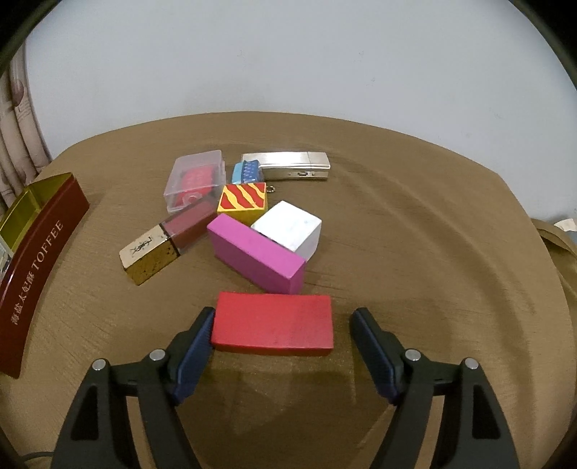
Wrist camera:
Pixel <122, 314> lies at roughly 12.5 centimeters from the camera.
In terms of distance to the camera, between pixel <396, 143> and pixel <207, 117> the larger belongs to pixel <207, 117>.
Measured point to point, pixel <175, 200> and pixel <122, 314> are 10.4 centimeters apart.
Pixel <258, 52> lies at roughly 28.5 centimeters from the camera.
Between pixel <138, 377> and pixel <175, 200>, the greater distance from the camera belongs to pixel <175, 200>.
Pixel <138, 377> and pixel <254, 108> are 44.1 centimeters apart.
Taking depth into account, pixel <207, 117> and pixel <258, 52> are 16.0 centimeters apart.
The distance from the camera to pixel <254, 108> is 37.1 centimeters.
